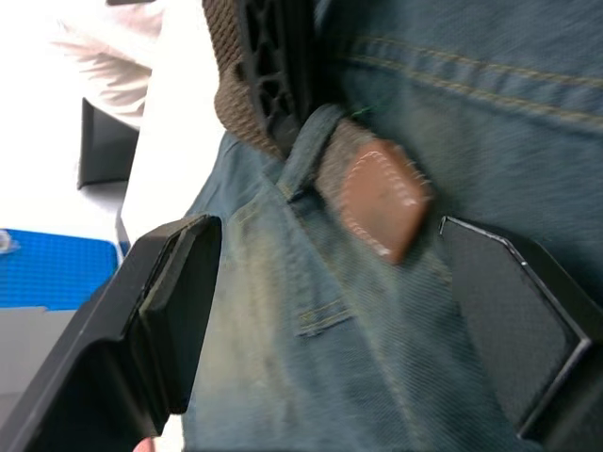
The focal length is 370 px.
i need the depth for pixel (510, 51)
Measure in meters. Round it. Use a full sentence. Along the camera's viewing axis, pixel (510, 51) is 0.09 m out.
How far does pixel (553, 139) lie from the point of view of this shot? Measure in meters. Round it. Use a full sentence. Pixel (553, 139) lies at roughly 0.08 m from the camera.
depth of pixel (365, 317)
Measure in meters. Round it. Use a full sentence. Looking through the camera, pixel (365, 317) is about 0.13 m away.
